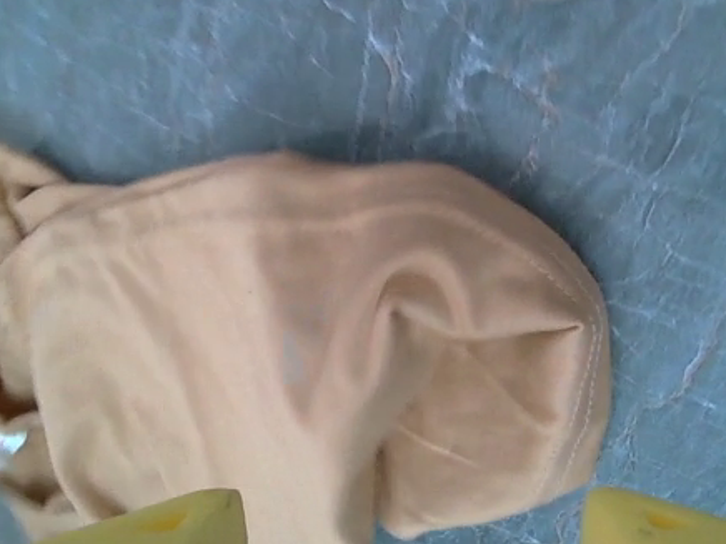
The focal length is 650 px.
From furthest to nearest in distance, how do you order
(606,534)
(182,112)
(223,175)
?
(182,112)
(223,175)
(606,534)

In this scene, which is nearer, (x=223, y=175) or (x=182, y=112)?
(x=223, y=175)

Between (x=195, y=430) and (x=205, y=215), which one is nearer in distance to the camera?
(x=205, y=215)

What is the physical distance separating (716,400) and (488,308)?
69mm

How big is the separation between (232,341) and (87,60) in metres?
0.132

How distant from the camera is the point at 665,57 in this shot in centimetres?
14.7

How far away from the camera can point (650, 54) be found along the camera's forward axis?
149 millimetres

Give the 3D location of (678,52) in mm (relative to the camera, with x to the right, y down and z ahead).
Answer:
(73, -51, 145)

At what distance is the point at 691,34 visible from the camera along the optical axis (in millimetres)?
142

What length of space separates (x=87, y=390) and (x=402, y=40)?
0.209 meters

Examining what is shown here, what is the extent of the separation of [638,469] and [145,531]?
0.155 m

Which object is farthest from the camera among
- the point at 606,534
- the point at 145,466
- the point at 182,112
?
the point at 145,466

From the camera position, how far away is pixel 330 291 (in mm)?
191

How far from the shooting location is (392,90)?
7.54 inches

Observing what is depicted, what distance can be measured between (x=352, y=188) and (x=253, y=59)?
2.59 inches

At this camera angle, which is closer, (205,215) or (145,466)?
(205,215)

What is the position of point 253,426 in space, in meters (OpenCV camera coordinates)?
(-0.038, 0.054, 0.232)

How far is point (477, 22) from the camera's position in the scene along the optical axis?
0.558 ft

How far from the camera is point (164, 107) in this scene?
249 mm

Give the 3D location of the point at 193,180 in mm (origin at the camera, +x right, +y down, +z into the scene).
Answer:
(-56, -31, 223)

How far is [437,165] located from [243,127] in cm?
8.3

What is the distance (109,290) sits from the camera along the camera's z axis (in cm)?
26.5

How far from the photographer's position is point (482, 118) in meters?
0.178
